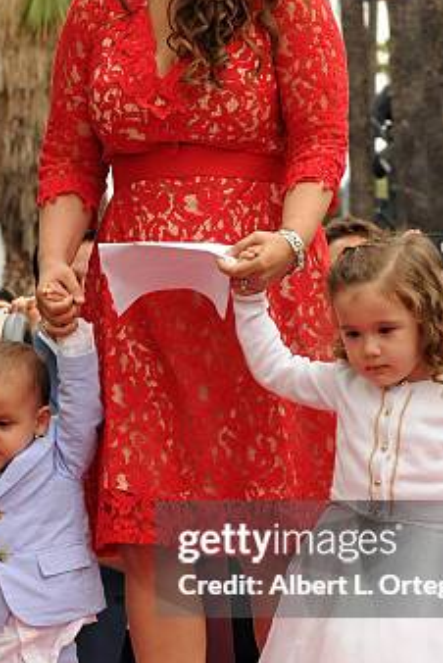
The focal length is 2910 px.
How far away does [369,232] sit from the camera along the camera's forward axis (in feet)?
29.8

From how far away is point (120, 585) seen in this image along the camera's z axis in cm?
799

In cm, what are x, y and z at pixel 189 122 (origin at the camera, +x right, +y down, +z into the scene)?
(-7, -43, 604)

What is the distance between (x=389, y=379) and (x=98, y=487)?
2.24 ft

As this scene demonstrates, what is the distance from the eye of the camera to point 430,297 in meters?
5.84

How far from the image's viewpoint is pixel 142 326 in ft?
20.0

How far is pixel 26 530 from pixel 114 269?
0.62 metres

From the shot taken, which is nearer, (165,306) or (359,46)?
(165,306)

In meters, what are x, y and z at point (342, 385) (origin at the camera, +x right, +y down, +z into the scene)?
(0.25, 0.11, 5.94)

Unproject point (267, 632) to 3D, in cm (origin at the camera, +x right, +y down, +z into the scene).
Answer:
(10, 65, 624)

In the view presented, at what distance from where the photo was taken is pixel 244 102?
19.9ft

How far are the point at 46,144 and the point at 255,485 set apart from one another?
90 cm

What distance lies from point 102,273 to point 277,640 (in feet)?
2.85

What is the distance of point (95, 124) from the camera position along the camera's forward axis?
20.3ft

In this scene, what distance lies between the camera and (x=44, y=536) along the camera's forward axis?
6.16 m

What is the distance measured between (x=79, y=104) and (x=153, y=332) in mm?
553

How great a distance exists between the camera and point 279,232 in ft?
19.4

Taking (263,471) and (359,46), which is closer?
(263,471)

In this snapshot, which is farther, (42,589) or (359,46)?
(359,46)

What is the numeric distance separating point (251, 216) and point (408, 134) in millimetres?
19187

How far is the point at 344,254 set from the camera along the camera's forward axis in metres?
5.98
